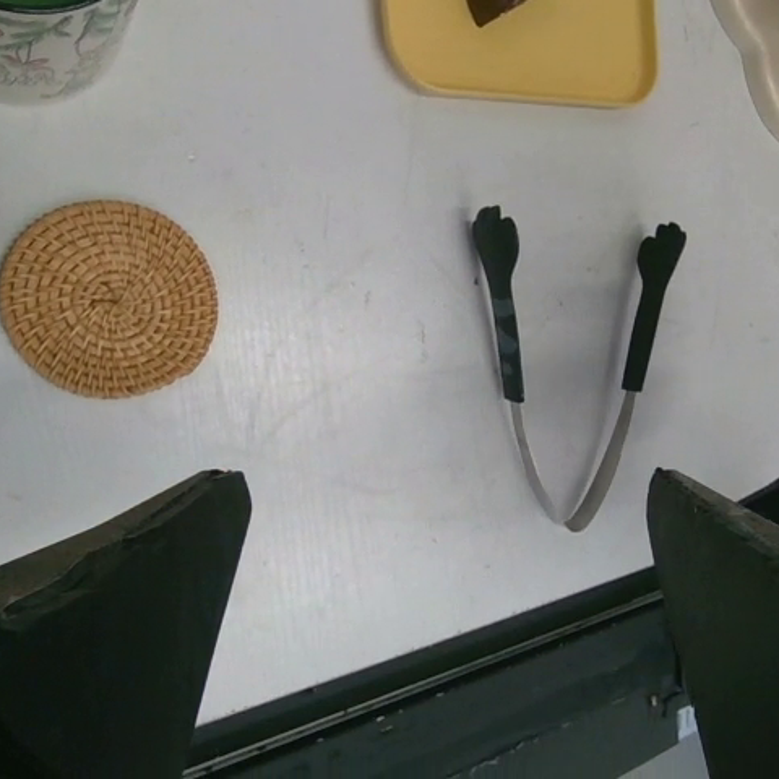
Straight-line distance, gripper fingertips to the woven coaster at 107,283? Answer in a sentence.
The separation between the fingertips and the woven coaster at 107,283 measures 10.6 inches.

Right or left: which way to slide the gripper toward the yellow tray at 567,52? Answer in a sentence.
For alignment with the yellow tray, the direction of travel is right.

Does the patterned mug lie closer than 4 inches to the tips of the claw? (Y/N)
N

remaining end effector advance to the yellow tray? Answer in a sentence.
Moving straight along its axis, the tool tip reaches the level of the yellow tray after 16.1 inches.

